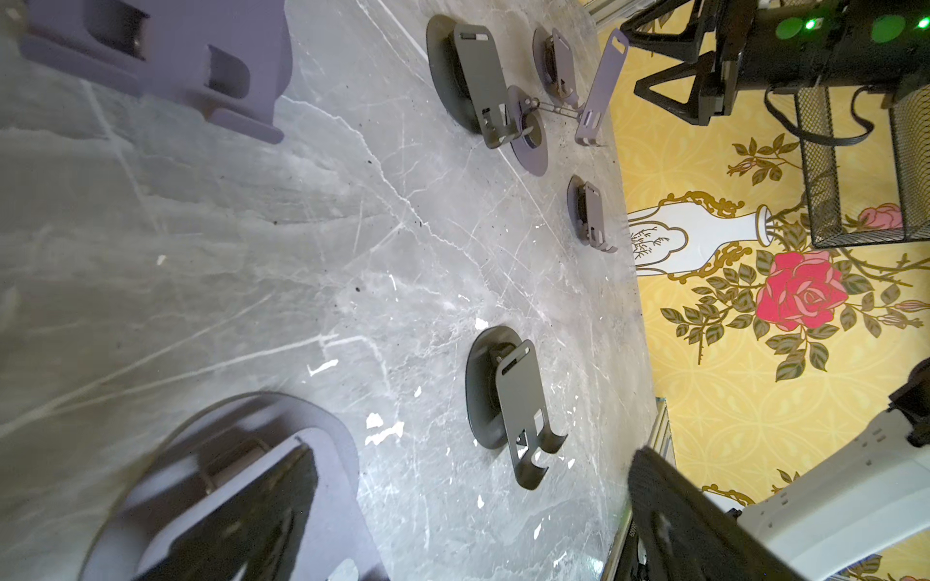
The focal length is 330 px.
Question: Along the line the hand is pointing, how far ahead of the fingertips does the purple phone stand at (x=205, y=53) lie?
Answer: ~0.070 m

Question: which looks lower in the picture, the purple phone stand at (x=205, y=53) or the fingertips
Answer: the fingertips

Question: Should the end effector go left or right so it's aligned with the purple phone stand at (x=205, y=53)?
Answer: left

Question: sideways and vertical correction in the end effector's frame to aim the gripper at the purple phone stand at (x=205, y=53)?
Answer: left by 0.090 m, then up by 0.103 m

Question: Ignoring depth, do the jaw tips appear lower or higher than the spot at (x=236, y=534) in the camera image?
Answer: higher

